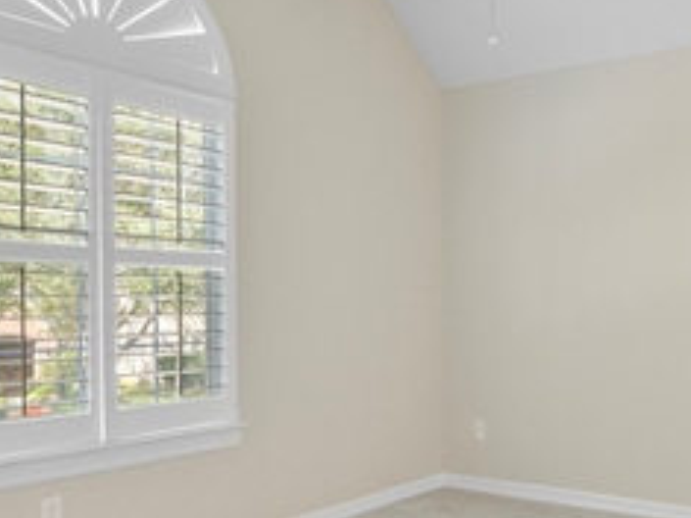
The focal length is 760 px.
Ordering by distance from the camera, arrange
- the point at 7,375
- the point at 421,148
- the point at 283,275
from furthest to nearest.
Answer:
1. the point at 421,148
2. the point at 283,275
3. the point at 7,375

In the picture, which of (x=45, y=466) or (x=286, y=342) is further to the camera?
(x=286, y=342)

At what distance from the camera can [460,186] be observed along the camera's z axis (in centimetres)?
490

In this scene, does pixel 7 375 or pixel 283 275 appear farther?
pixel 283 275

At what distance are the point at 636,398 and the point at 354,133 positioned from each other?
215 centimetres

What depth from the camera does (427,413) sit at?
4817 millimetres

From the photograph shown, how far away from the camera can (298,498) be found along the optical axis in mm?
4104

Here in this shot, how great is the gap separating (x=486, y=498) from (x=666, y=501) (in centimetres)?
112

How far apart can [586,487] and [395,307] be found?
5.07ft

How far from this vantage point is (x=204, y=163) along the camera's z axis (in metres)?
3.86

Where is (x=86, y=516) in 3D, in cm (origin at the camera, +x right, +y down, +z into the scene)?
(-95, 104, 345)

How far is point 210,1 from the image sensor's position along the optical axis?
12.7 ft

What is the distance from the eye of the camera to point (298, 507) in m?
4.10

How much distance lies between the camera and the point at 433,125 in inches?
195

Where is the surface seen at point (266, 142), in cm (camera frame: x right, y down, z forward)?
(-32, -56, 406)

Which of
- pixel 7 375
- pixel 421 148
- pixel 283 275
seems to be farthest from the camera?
pixel 421 148

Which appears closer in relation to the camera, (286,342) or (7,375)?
(7,375)

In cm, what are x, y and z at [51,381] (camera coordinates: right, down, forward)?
(-104, 48, 337)

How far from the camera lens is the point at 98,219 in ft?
11.4

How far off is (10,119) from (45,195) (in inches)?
11.4

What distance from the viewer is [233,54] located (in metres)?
3.95

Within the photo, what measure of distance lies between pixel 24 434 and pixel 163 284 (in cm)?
78

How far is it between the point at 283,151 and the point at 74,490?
1.77m
